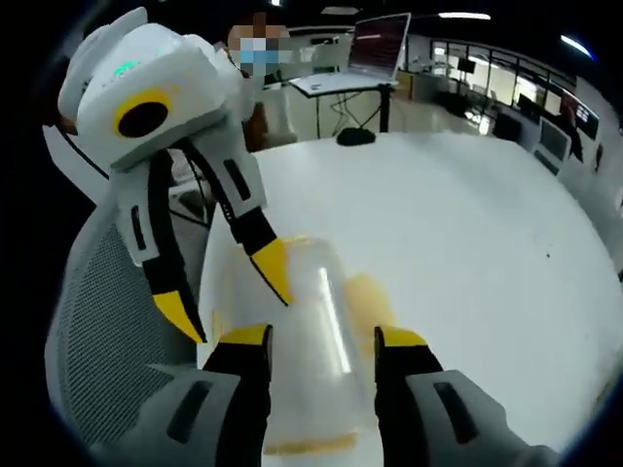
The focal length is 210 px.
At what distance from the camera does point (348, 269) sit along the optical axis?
0.245 m

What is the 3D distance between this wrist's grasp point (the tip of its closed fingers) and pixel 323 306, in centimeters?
9.3

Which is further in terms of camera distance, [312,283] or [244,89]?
[312,283]

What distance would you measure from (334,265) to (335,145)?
0.342 m

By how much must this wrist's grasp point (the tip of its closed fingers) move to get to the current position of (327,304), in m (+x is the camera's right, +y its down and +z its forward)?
(-0.003, 0.019, 0.091)

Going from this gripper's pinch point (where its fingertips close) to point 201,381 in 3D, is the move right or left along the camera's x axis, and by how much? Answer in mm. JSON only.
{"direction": "left", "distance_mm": 51}

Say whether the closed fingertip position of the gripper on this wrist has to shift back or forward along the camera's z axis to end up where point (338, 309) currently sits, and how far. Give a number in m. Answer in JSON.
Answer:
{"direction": "forward", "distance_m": 0.086}

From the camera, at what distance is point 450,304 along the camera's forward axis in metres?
0.198

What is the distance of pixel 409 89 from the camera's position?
338.5cm

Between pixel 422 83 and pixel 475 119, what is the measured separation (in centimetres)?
137.6

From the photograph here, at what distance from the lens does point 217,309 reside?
22.2 cm

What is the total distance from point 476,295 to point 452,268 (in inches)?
2.02

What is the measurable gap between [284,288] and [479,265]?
0.261m

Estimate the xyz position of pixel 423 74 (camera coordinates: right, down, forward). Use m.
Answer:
(2.234, -3.485, 2.970)

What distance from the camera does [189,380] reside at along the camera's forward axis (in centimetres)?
4.6

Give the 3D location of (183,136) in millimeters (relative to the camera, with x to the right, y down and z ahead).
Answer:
(-75, -55, 85)

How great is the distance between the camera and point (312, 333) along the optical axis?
0.199 m

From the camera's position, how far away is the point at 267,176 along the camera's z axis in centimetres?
40.3

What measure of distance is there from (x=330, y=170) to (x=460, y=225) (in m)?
0.261

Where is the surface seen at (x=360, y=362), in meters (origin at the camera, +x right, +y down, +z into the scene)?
(0.040, 0.124, 0.173)

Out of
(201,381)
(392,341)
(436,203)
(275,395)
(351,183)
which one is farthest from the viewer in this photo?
(351,183)

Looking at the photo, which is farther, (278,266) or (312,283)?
(312,283)

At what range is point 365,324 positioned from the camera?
19.9cm

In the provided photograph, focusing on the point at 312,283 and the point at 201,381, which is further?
the point at 312,283

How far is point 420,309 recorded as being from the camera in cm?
20.0

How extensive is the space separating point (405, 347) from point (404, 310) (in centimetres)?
14.0

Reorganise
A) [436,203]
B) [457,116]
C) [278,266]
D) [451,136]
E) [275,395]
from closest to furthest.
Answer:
1. [278,266]
2. [275,395]
3. [436,203]
4. [451,136]
5. [457,116]
